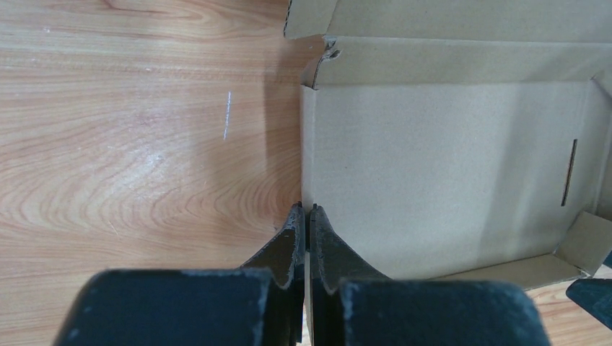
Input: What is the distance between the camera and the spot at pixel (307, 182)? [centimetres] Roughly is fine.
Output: 16 centimetres.
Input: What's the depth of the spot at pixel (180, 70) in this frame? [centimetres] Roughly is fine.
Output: 14 centimetres.
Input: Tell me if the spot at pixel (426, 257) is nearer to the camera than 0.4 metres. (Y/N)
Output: Y.
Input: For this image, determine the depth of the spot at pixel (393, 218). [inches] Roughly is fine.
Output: 7 inches.
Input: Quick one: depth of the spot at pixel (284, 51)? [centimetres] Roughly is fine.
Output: 15 centimetres.
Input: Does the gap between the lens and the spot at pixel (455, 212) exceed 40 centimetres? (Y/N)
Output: N.
